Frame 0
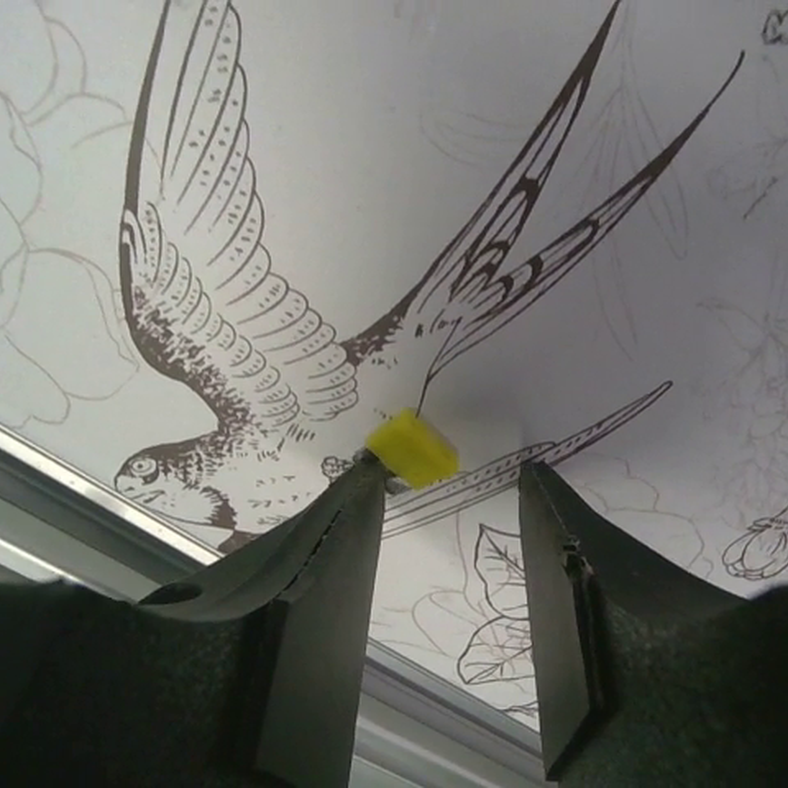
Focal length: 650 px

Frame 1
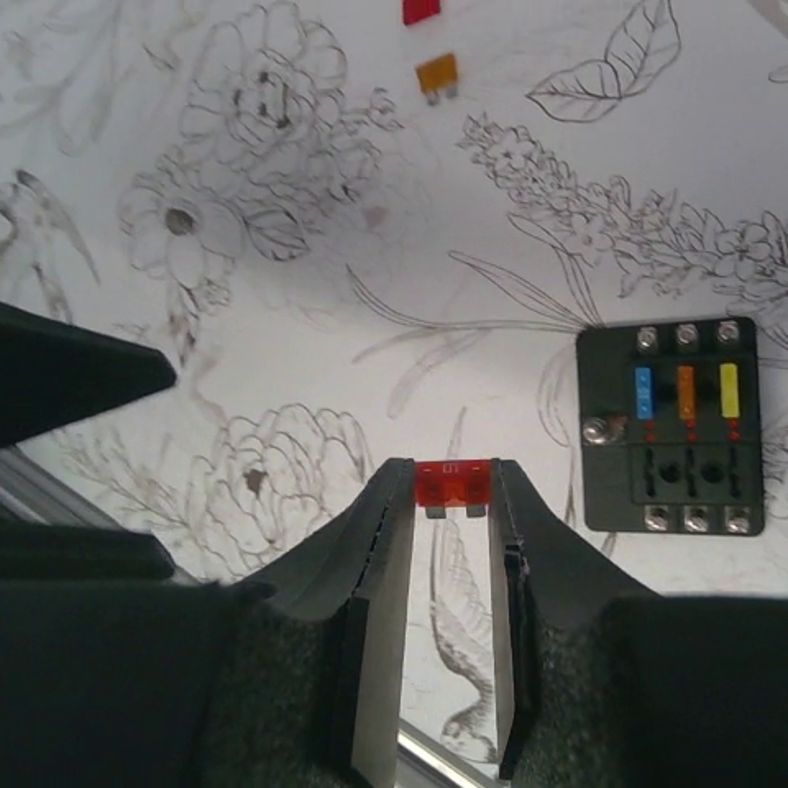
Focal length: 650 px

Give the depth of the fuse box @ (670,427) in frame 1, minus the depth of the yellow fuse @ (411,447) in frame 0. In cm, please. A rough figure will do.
10 centimeters
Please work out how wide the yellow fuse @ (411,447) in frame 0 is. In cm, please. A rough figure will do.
Around 2 centimeters
